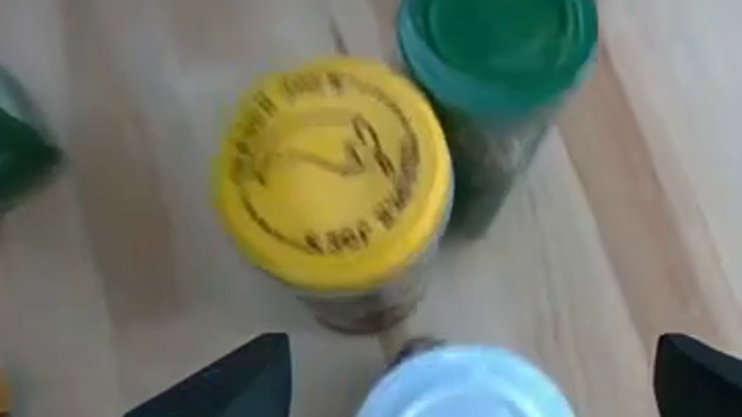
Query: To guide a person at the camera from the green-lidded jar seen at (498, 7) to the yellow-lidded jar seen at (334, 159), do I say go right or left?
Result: left
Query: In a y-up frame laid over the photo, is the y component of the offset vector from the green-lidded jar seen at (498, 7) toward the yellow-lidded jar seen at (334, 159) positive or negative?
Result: negative
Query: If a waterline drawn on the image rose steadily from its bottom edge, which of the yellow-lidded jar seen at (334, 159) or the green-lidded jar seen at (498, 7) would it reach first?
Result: the yellow-lidded jar
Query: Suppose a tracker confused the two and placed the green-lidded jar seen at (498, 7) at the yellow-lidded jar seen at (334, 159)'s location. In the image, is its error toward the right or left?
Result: left
